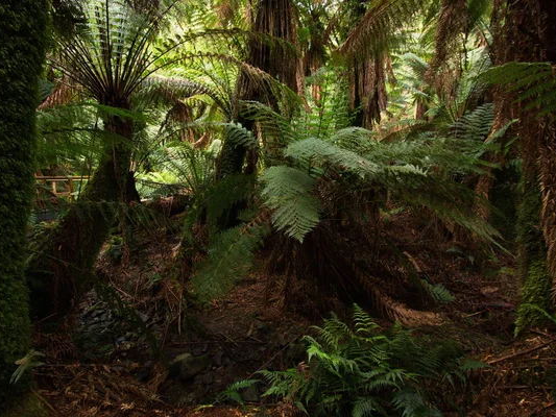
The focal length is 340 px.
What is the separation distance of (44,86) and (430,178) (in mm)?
2405

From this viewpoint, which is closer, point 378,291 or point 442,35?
point 378,291

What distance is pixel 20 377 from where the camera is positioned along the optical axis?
4.47 feet

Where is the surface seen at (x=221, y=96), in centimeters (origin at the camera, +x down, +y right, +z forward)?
(-172, -86, 529)

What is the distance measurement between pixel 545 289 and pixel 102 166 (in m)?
3.13

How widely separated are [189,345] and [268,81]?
2.46 meters

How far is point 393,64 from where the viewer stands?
250 inches

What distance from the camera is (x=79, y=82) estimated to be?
308cm

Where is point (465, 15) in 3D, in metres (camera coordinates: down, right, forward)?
(-1.63, 1.59, 2.87)

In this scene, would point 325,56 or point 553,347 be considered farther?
point 325,56

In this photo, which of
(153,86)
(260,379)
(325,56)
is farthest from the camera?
(325,56)

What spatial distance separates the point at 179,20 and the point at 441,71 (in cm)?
276

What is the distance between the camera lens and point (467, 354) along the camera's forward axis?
71.7 inches

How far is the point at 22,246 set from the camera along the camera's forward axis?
4.76 feet

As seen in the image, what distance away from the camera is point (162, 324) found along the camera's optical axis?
247 centimetres

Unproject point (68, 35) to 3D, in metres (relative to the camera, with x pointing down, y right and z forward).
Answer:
(-1.35, -1.63, 2.71)

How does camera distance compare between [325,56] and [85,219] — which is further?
[325,56]

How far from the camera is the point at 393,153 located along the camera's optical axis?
2.02 meters

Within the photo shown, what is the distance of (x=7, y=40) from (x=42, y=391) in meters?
1.46

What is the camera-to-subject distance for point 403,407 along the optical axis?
4.60 ft

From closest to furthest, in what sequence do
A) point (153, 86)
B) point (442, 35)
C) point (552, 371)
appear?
1. point (552, 371)
2. point (442, 35)
3. point (153, 86)

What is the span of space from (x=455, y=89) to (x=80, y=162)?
4.39 meters

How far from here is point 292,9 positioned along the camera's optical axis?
3.98m
